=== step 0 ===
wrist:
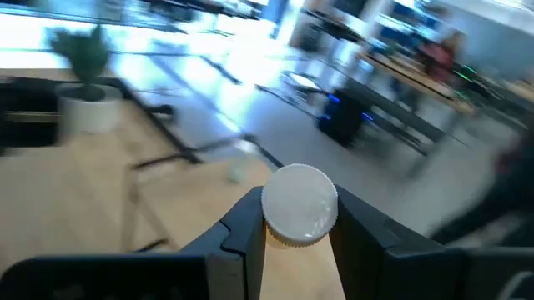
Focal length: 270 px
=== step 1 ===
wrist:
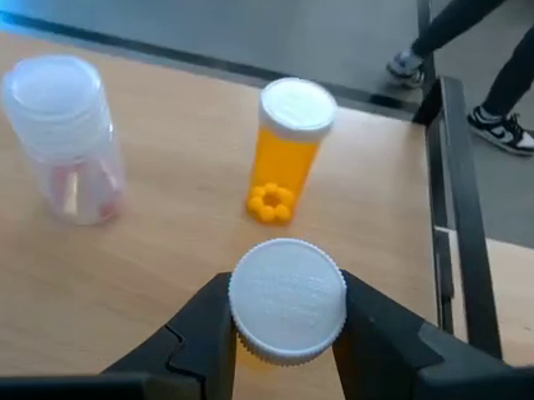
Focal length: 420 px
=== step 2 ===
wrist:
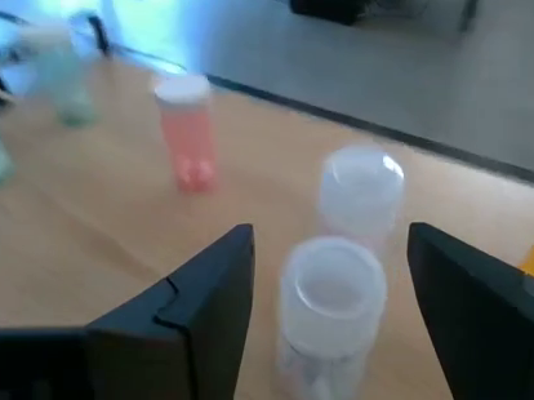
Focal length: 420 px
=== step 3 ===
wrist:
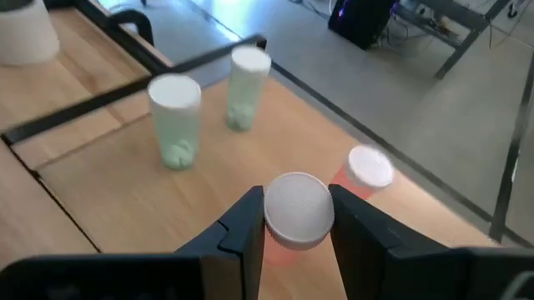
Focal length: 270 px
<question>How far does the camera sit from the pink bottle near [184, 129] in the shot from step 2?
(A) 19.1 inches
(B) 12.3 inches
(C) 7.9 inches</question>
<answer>(C)</answer>
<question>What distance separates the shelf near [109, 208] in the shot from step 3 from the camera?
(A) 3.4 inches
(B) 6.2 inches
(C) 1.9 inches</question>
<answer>(B)</answer>
